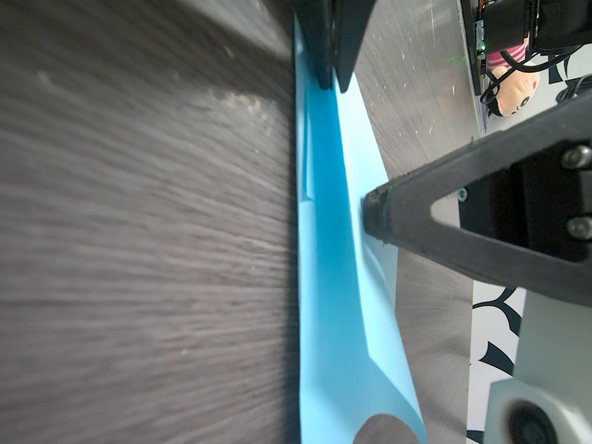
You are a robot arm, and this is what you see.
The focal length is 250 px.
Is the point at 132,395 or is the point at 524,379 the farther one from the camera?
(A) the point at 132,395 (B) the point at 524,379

B

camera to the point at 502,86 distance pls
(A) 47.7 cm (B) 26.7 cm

A

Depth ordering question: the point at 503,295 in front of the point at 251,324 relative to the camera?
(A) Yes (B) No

B

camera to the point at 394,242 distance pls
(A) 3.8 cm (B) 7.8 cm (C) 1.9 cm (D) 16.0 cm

B

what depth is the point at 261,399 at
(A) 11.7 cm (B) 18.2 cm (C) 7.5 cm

C

